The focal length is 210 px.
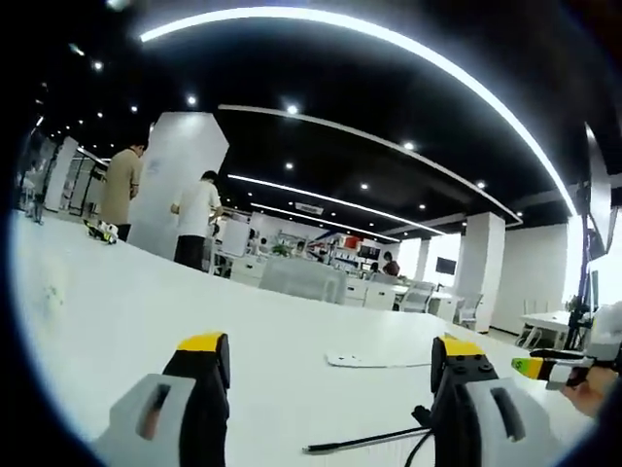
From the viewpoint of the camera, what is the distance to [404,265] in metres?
5.652

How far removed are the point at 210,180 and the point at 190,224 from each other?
0.581 m

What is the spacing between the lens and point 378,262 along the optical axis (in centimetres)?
519.8

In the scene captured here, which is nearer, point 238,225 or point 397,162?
point 238,225

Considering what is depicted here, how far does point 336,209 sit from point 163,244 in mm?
4106

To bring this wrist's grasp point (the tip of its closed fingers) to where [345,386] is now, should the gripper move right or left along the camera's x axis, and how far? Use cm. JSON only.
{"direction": "right", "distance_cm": 3.4}

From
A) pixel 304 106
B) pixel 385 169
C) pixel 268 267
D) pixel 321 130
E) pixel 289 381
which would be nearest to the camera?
pixel 289 381

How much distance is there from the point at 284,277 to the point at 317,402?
87.4 cm

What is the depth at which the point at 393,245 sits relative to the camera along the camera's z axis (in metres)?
5.560

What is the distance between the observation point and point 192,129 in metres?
2.076

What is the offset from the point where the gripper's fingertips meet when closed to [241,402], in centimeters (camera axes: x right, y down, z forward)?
(-10.6, 15.8, 5.7)

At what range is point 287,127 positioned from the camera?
10.254 feet

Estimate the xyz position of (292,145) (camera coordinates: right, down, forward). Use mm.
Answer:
(-667, -1790, 3612)

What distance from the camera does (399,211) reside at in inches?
218.66

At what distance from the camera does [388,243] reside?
554.5 centimetres

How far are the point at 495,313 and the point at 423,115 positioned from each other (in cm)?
482.4

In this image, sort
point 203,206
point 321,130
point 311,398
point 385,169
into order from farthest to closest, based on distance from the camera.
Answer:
point 385,169, point 321,130, point 203,206, point 311,398

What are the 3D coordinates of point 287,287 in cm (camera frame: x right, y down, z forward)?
(-21.0, 25.8, 105.4)

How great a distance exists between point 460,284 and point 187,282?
4836 mm

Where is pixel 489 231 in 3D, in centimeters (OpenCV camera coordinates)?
(333.9, -15.8, 323.1)

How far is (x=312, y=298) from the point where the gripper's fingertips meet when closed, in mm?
967

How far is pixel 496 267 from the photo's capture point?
320.7 centimetres

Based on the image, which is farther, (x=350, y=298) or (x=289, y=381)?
(x=350, y=298)

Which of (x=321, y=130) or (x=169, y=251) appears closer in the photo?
(x=169, y=251)

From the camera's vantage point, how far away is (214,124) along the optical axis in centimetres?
236.7

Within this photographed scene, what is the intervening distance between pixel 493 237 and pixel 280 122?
15.377 feet

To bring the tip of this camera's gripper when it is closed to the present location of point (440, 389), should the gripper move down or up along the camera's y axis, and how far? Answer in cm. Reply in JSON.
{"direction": "down", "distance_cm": 2.5}
